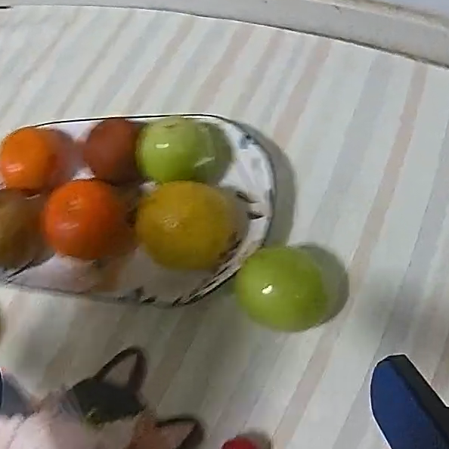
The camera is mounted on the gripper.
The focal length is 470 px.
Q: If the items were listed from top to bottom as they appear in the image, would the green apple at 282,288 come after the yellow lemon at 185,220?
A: Yes.
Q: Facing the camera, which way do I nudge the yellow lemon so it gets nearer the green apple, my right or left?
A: Left.
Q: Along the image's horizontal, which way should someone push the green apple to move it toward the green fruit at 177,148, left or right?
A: Left.
